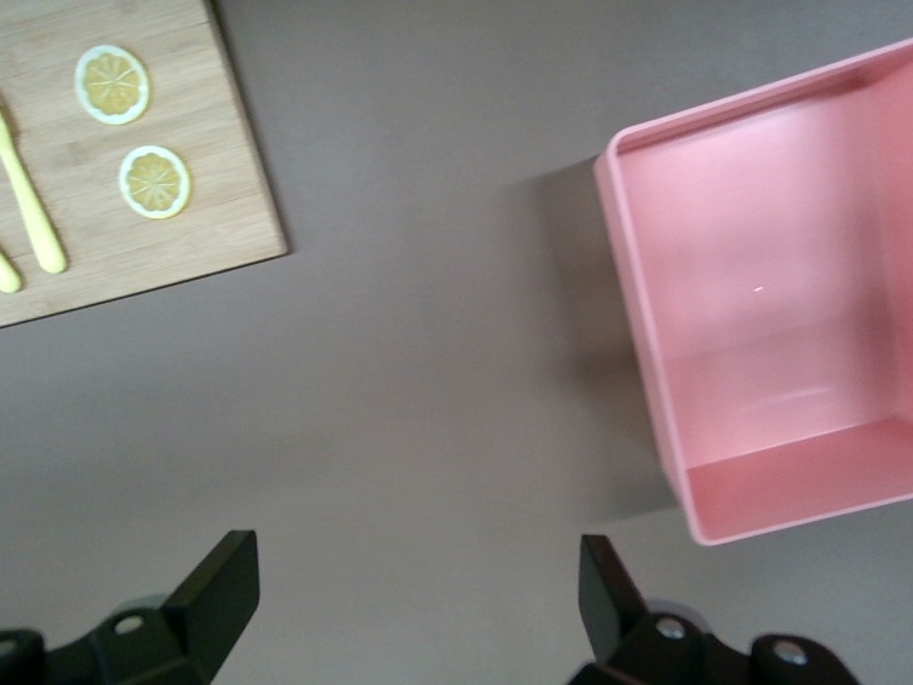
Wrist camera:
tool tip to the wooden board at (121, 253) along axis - 32.6 centimetres
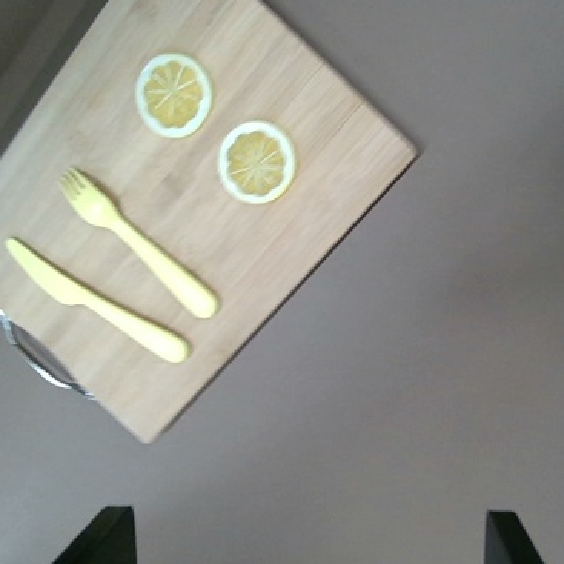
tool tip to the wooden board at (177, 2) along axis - 29.2 centimetres
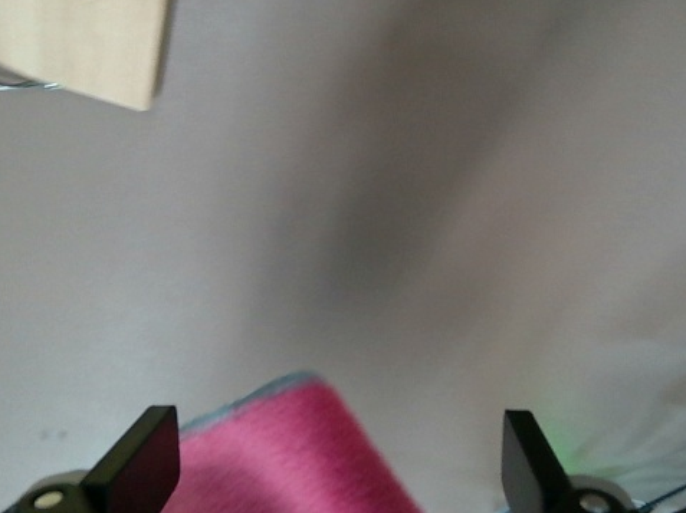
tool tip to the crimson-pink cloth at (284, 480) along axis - 1.2 centimetres
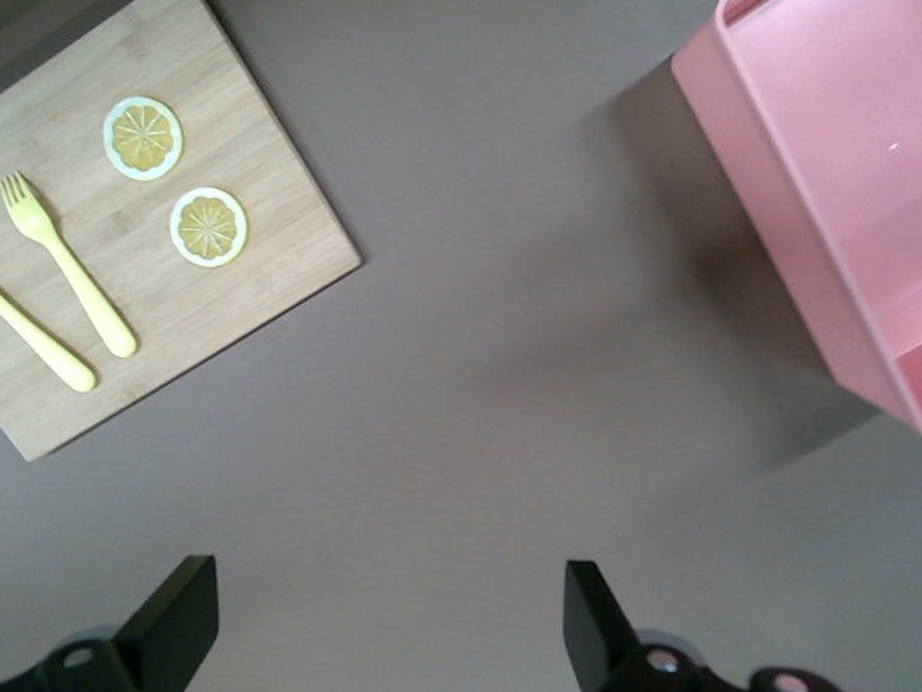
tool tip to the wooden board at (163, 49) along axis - 29.5 centimetres
